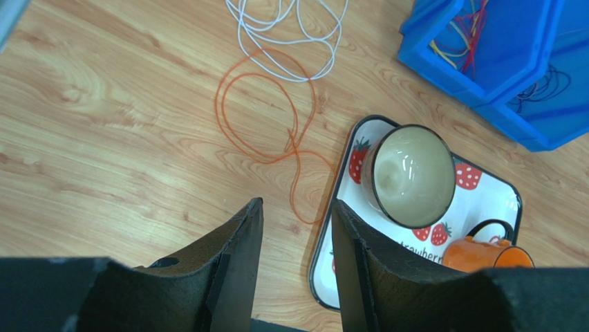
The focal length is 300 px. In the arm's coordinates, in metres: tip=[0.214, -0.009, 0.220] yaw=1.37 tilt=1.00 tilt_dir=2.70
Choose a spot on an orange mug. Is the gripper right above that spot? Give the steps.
Orange mug: pixel (471, 255)
Going straight down, the gripper lands at: (232, 197)
Gap right in the picture ≈ 0.327 m
Gap up in the picture ≈ -0.079 m
Picture right, in the arm's axes = (cos(yaw), sin(yaw)) = (cos(1.37), sin(1.37)) = (0.199, 0.980)
Picture up, in the arm's axes = (-sin(yaw), cos(yaw)) = (-0.980, 0.199)
Move = gap right × picture right + gap up × picture up = 0.327 × (0.199, 0.980) + (-0.079) × (-0.980, 0.199) = (0.142, 0.305) m
Target = tip + move = (0.214, -0.009) + (0.142, 0.305) = (0.356, 0.296) m
Length of the move = √(0.142² + 0.305²) = 0.336 m
Lined up (within 0.02 m)? 0.336 ≥ 0.02, so no
